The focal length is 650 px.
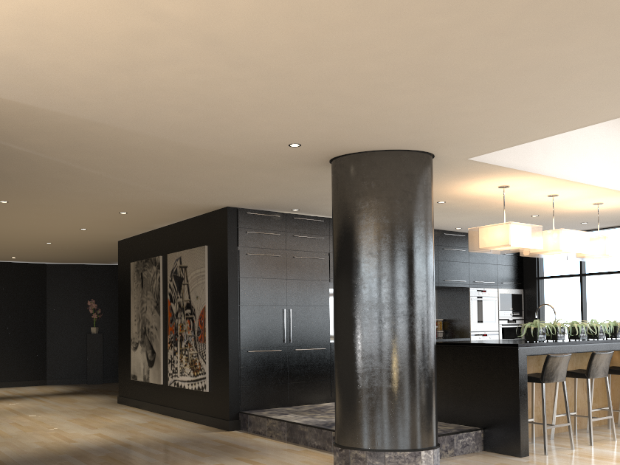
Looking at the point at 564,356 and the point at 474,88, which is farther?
the point at 564,356

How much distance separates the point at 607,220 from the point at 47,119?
794 centimetres

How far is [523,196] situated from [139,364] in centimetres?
608

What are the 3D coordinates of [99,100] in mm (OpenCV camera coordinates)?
(-1362, -849, 4296)

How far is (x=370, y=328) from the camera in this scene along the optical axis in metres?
5.44

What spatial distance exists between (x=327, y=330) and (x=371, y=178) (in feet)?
11.7

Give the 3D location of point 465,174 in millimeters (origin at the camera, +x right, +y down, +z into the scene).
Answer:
(1531, -562, 6578)

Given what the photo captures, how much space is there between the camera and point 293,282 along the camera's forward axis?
8.46m

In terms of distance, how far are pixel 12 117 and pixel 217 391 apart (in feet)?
14.5

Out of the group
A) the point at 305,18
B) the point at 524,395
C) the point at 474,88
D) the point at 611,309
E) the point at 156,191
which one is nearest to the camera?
the point at 305,18

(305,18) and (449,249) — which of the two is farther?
(449,249)

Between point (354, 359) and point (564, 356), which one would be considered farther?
point (564, 356)

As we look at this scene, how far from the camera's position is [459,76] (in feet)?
13.2

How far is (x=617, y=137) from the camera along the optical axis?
7583 mm

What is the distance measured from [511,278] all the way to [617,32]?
8.14 m

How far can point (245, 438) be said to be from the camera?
7149 mm

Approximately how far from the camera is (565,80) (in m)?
4.13

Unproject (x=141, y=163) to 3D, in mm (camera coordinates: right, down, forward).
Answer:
(-1513, -613, 5912)

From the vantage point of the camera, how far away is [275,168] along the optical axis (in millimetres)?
6194

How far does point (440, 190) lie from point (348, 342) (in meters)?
2.54

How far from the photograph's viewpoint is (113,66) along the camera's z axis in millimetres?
3775

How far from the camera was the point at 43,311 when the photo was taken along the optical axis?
14.3 metres

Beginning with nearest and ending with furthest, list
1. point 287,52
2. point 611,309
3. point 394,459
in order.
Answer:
1. point 287,52
2. point 394,459
3. point 611,309
